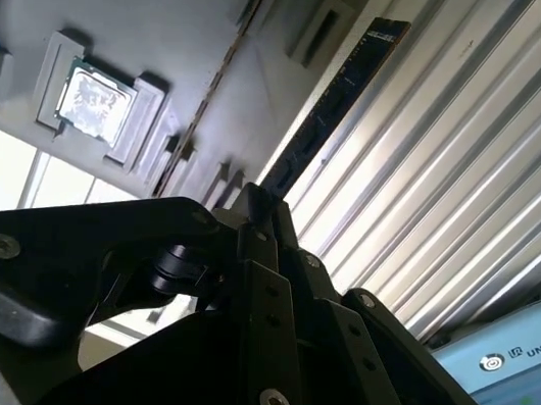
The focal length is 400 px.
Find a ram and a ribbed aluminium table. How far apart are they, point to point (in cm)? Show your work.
Ram: pixel (330, 113), depth ≈ 13.2 cm
Ribbed aluminium table: pixel (452, 184), depth ≈ 26.7 cm
Gap across the image ≈ 11.0 cm
Depth gap = 26.7 - 13.2 = 13.5 cm
Total distance = √(gap across the image² + depth gap²) = √(11.0² + 13.5²) = 17.4 cm
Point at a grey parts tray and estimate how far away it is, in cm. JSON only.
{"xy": [178, 41], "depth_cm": 21.8}
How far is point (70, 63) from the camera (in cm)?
21.6
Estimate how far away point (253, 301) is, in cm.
8.4
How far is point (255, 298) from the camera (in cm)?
8.5
